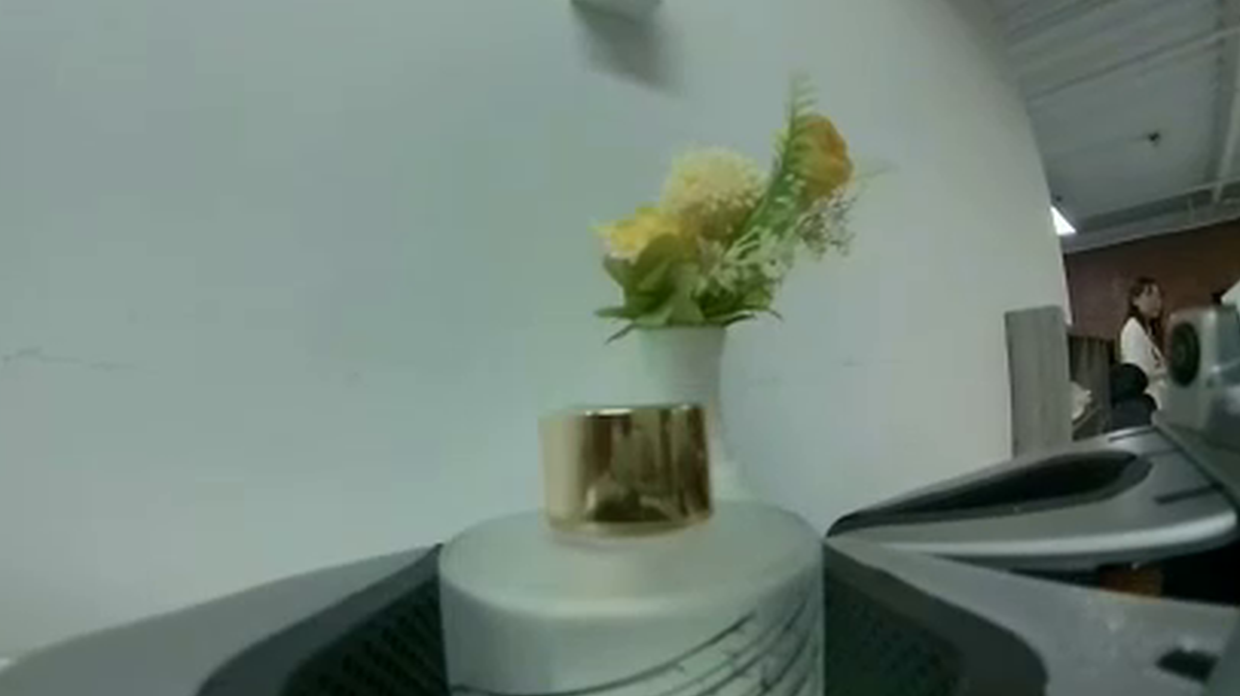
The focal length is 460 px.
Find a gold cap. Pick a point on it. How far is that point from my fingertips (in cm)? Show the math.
Where the fingertips would meet: pixel (667, 545), depth ≈ 11.0 cm
Gold cap: pixel (618, 468), depth ≈ 7.4 cm
Ahead = object depth - fingertip depth = 7.4 - 11.0 = -3.6 cm
Right of the fingertips ≈ -1.1 cm
Down from the fingertips ≈ -3.1 cm
Total distance = sqrt(ahead^2 + right^2 + down^2) = sqrt((-3.6)^2 + (-1.1)^2 + (-3.1)^2) = 4.9 cm
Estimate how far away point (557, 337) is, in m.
0.335
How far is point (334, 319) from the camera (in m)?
0.260
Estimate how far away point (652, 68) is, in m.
0.418
